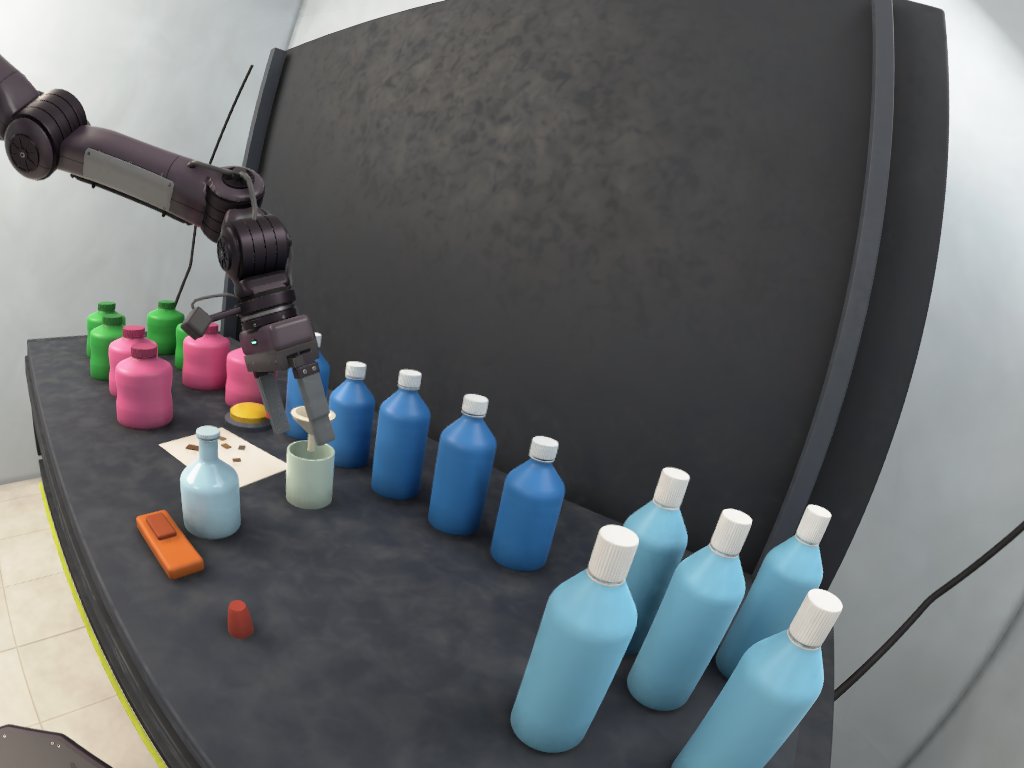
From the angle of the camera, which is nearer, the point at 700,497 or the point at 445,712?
the point at 445,712

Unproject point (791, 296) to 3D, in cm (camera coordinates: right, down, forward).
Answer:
(40.8, -12.8, 63.4)

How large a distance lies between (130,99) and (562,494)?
7.541ft

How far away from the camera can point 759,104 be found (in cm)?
61.4

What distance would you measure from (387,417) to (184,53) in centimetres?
215.9

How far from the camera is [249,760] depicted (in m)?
0.256

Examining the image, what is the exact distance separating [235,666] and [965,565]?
1411 mm

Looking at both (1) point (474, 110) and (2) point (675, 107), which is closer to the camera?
(2) point (675, 107)

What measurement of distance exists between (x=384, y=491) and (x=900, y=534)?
3.707ft

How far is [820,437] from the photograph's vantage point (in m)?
0.579

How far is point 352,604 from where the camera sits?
470 millimetres

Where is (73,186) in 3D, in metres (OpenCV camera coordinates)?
(-1.795, -0.808, 1.339)

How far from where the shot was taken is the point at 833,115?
55.5 cm

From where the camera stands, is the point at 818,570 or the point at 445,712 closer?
the point at 445,712

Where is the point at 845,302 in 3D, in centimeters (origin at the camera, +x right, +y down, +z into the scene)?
(45.8, -11.2, 56.6)

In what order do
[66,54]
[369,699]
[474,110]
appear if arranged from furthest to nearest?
[66,54], [474,110], [369,699]

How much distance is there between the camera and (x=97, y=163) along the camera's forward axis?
37.7 cm

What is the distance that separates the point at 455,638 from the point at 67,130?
722 mm

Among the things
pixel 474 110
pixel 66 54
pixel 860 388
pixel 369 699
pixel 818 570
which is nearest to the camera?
pixel 369 699

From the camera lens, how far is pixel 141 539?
0.450m

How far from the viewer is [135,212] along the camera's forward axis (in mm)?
1629

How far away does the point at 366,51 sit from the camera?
41.11 inches

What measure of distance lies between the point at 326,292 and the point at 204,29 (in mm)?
1706
